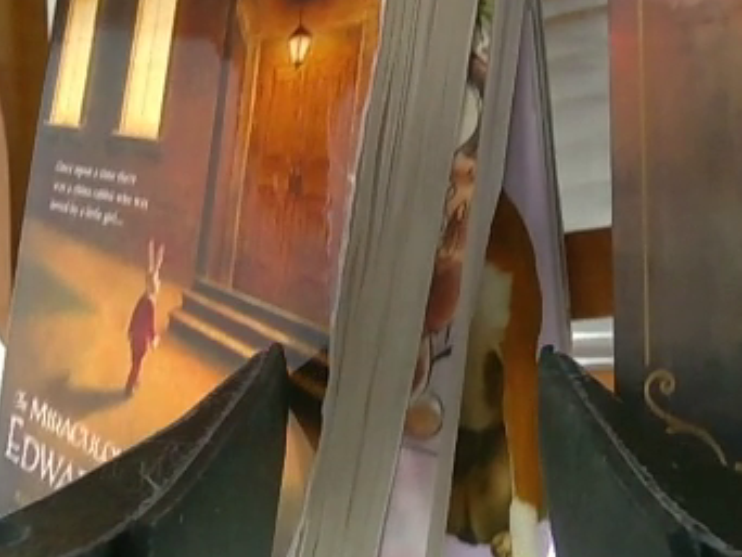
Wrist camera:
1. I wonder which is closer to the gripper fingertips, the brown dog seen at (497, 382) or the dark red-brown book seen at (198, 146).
brown dog
